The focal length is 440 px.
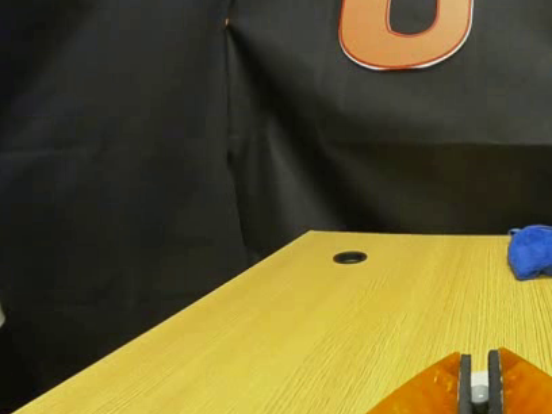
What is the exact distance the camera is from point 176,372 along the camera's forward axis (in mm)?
371

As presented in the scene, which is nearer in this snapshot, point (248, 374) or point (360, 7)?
point (248, 374)

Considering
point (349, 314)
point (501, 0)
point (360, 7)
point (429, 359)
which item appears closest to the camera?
point (429, 359)

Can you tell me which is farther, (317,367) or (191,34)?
(191,34)

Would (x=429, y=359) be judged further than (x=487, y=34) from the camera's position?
No

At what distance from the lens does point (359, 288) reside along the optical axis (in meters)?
0.54

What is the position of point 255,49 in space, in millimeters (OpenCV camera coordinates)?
(-72, -381, 912)

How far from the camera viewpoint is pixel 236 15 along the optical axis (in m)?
0.92

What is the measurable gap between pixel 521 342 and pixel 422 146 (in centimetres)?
48.5

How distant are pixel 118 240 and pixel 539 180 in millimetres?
799

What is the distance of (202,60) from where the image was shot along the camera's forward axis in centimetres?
90.1

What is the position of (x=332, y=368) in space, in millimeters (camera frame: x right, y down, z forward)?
(37, 160, 359)

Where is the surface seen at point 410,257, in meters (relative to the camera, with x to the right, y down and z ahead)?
(0.202, 0.089, 0.633)

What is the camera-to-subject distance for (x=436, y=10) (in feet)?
2.30

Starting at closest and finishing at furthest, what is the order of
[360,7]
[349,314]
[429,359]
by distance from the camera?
1. [429,359]
2. [349,314]
3. [360,7]

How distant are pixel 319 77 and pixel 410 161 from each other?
10.74 inches

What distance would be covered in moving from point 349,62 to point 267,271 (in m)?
0.48

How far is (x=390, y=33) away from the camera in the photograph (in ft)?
2.48

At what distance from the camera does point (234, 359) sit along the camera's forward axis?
392mm

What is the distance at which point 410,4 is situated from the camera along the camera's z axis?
2.398ft

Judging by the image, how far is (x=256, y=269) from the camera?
25.47 inches

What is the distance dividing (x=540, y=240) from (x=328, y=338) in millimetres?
369

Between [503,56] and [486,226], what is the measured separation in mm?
354
